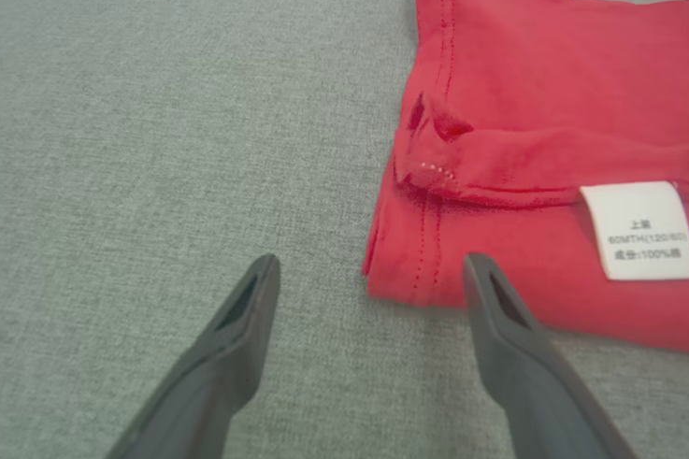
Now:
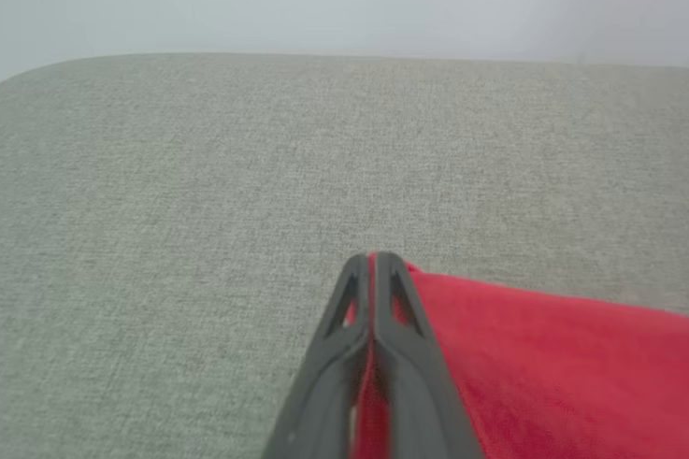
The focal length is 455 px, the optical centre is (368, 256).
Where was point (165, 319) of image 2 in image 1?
[238, 25]
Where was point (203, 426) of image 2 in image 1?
[268, 62]
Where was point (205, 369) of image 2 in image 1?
[267, 44]
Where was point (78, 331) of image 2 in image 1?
[179, 28]
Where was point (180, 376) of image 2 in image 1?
[251, 45]
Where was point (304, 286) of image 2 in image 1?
[331, 19]
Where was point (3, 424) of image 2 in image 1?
[133, 60]
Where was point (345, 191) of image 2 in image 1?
out of view
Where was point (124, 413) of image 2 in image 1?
[216, 57]
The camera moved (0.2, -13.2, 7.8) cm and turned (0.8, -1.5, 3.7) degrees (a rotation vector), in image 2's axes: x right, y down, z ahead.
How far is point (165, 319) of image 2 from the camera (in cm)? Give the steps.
In image 1: (238, 25)
Lens distortion: small
Corrected for the turn = (238, 25) rotated by (-0.8, 1.5, -3.7) degrees = (237, 43)
Shift in y = 43 - 319 = -276 px
Pixels from centre = 43 - 256 = -213 px
Depth = (focal length · move down - pixels from centre · move ahead) / shift = (455 · (-13.2) - (-213) · 7.8) / (-276) = (-6006 - (-1661.4)) / (-276) = -4344.6 / (-276) = 15.7 cm
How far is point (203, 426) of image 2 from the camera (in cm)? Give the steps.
In image 1: (268, 62)
Lens distortion: small
Corrected for the turn = (268, 62) rotated by (-0.8, 1.5, -3.7) degrees = (269, 77)
Shift in y = 77 - 426 = -349 px
Pixels from centre = 77 - 256 = -179 px
Depth = (focal length · move down - pixels from centre · move ahead) / shift = (455 · (-13.2) - (-179) · 7.8) / (-349) = (-6006 - (-1396.2)) / (-349) = -4609.8 / (-349) = 13.2 cm
